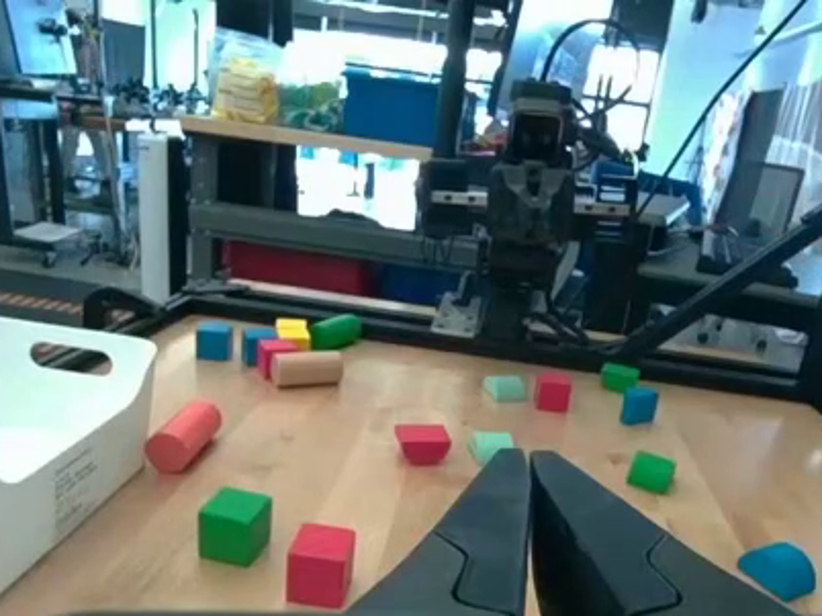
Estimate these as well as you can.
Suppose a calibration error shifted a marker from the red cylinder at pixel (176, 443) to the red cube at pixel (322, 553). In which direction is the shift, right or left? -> right
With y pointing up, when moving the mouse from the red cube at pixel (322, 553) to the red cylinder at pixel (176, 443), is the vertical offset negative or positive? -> positive
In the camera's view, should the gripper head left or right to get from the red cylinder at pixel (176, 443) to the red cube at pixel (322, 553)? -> right
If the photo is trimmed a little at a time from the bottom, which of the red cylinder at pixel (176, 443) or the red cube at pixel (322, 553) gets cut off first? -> the red cube
